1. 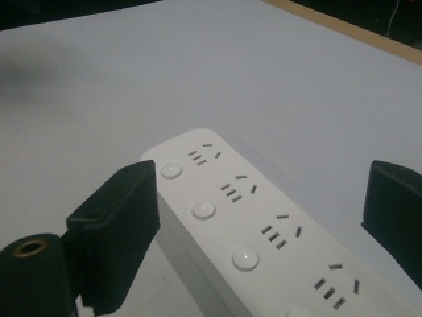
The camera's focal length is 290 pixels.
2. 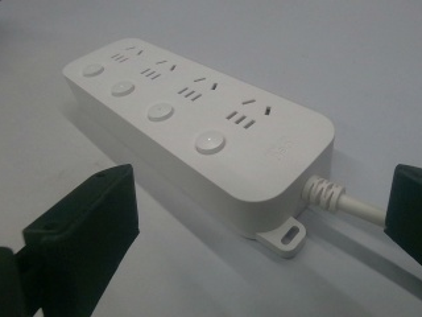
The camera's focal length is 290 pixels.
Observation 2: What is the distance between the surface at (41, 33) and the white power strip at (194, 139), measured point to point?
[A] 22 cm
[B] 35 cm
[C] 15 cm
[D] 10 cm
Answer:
B
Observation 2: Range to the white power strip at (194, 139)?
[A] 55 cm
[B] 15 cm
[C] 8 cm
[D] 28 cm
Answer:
B
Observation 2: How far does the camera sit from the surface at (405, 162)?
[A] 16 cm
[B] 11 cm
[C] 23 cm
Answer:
A
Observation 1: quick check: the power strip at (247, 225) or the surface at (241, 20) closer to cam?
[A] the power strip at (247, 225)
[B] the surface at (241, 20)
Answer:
A
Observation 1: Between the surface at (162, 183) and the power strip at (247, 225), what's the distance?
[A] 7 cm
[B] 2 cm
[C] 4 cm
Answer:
A
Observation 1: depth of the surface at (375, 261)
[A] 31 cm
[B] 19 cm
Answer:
B
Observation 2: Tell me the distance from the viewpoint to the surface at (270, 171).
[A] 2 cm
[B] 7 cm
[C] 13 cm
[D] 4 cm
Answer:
C
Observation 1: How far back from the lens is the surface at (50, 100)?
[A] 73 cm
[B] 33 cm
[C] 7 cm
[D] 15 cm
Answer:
B
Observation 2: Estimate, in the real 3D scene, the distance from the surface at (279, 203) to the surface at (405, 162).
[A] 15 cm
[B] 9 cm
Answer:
B
